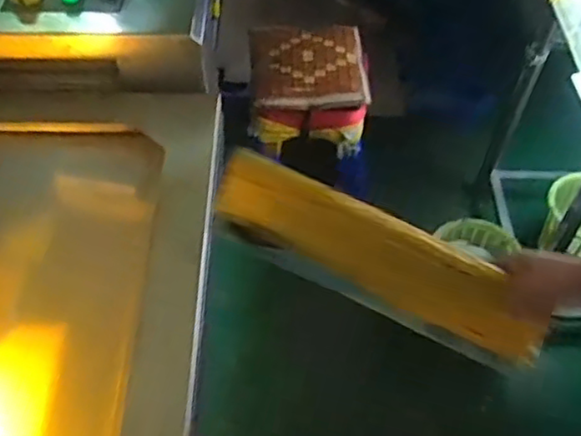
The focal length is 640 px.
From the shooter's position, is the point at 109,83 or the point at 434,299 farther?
the point at 109,83

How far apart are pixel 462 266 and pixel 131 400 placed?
453mm

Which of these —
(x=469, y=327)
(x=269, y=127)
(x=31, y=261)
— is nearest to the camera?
(x=469, y=327)

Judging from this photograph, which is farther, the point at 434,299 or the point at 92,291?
the point at 92,291

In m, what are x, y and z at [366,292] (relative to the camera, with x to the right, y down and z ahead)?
(0.093, 0.091, 0.779)

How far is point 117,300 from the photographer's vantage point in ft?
4.005

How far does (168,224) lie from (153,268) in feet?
0.215

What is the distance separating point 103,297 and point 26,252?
0.158 metres

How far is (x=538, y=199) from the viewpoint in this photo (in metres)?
2.048

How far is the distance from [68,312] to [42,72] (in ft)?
1.447

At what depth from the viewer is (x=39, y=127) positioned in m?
1.014

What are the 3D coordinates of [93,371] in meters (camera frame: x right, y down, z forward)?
(-0.249, 0.194, 0.820)

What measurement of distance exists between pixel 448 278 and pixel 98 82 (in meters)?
0.662

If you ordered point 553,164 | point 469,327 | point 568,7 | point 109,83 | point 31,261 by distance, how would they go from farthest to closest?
point 553,164 > point 568,7 > point 31,261 > point 109,83 > point 469,327

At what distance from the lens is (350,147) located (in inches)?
74.26

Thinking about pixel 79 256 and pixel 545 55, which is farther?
pixel 545 55

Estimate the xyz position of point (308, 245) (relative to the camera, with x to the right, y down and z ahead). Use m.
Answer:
(0.022, 0.032, 0.770)

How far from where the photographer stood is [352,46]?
1791 mm

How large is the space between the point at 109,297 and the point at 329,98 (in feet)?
2.595

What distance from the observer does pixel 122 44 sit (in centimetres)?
101.3

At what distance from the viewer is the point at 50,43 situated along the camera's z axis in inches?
40.11

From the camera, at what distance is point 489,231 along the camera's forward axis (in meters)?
1.823

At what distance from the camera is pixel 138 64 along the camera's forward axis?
103.3 cm
